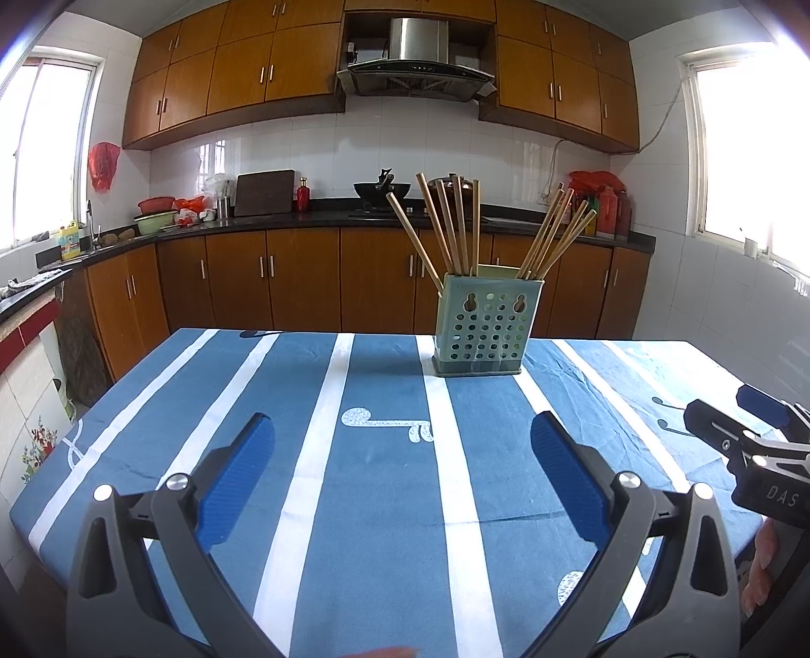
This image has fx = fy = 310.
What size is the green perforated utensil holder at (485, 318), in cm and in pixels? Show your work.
Actual span ≈ 15.2 cm
Edge pixels: (481, 374), (494, 266)
Apparent span = √((494 − 481)² + (374 − 266)²) = 109 px
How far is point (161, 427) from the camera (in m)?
0.26
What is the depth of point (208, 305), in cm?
149.8
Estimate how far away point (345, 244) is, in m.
1.43
